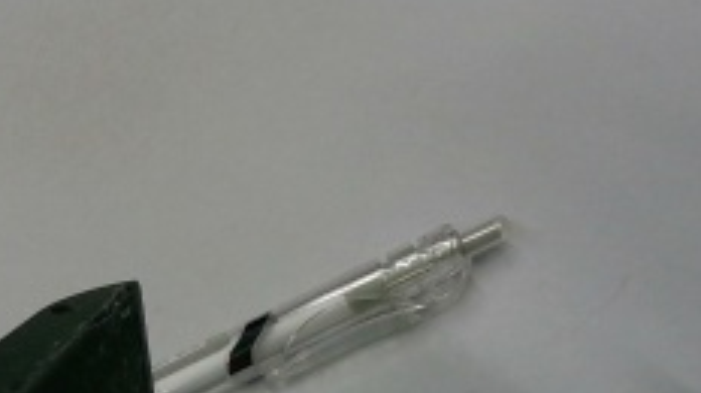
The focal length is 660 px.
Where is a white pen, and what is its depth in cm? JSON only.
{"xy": [406, 285], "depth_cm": 14.8}
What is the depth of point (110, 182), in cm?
18.6
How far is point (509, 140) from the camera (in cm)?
16.5
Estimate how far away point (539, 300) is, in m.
0.139
